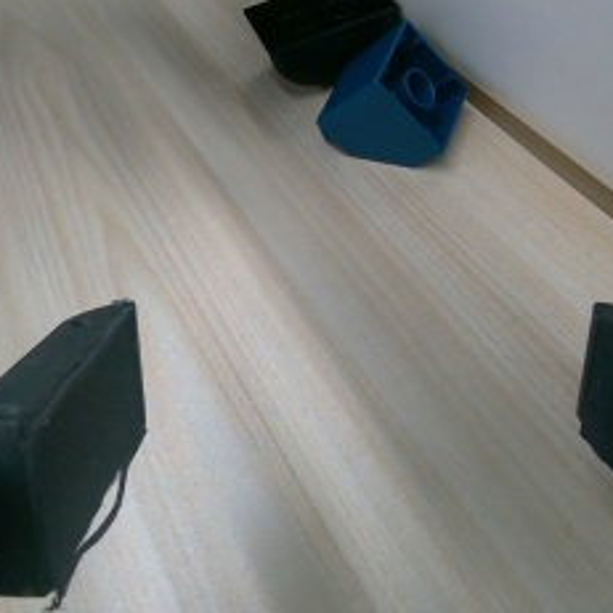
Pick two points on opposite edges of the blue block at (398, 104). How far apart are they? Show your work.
True span ~ 4.1 cm
Edge pixels: (351, 152), (442, 62)
Apparent span = sqrt((442 - 351)**2 + (152 - 62)**2) = 128 px
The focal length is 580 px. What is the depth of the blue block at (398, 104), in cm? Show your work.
Depth = focal length * true span / apparent span = 580 * 4.1 / 128 = 18.6 cm
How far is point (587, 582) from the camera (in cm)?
11.7
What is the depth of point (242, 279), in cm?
17.2
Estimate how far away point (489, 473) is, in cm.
13.2
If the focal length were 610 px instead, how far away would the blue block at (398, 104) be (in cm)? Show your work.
Depth = focal length * true span / apparent span = 610 * 4.1 / 128 = 19.5 cm
